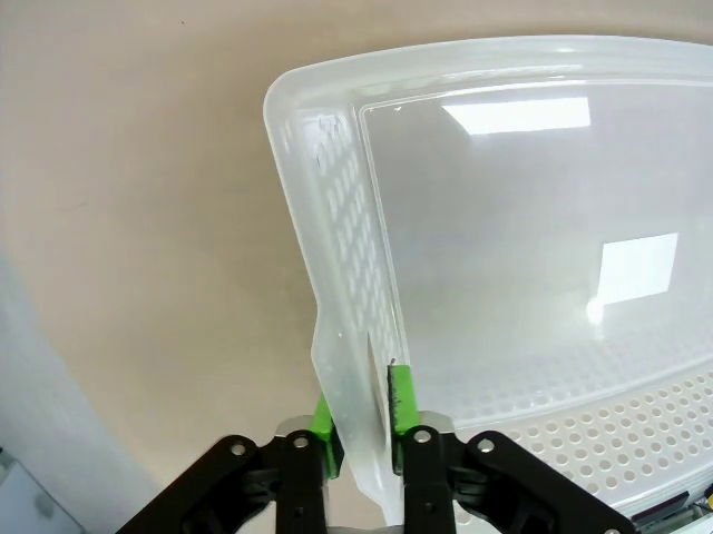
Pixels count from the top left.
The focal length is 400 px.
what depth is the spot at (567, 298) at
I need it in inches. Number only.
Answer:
7.1
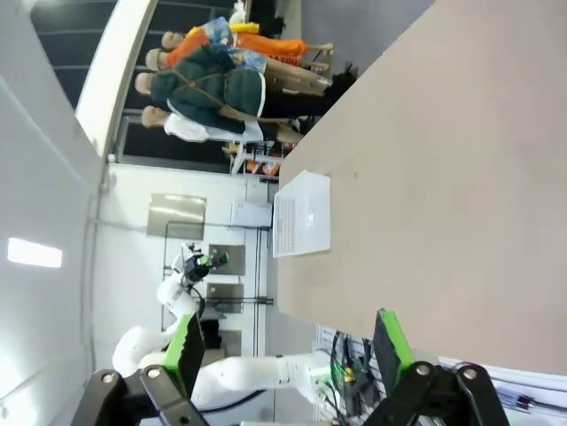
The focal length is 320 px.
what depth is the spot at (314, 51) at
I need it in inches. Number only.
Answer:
127.8
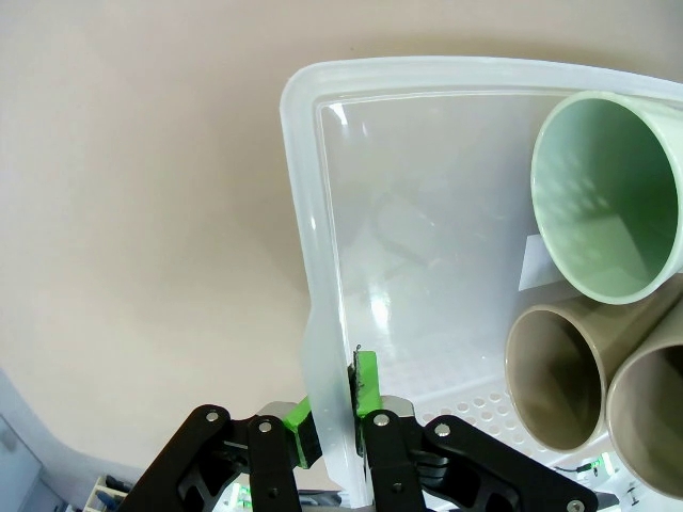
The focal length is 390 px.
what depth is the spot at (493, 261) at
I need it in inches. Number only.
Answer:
8.6
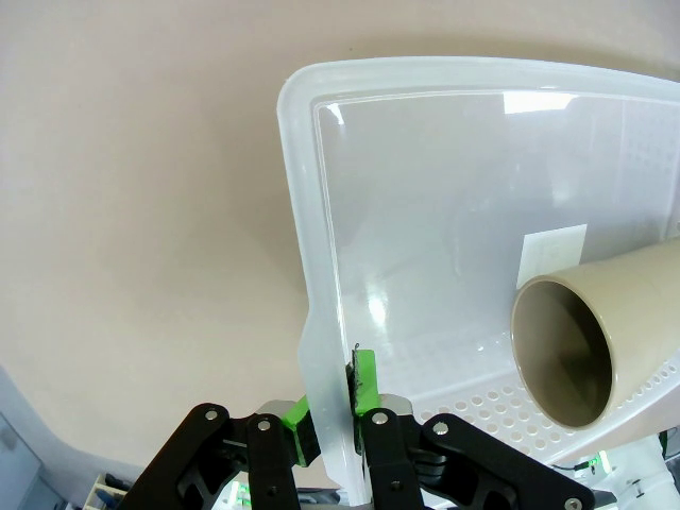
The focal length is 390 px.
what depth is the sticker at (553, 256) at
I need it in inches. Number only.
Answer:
8.6
